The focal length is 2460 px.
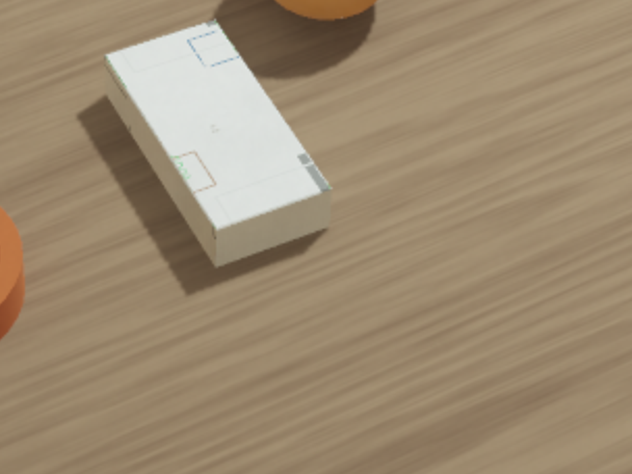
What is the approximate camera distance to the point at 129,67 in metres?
1.222

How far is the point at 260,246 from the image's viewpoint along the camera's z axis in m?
1.178

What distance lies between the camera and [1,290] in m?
1.129

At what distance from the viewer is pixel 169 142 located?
1.189m

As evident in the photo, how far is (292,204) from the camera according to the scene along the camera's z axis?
3.829 feet

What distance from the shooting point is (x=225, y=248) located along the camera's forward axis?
3.827 ft

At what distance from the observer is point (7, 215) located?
1.160m

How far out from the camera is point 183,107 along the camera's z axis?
1.205 meters

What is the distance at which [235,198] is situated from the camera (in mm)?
1166
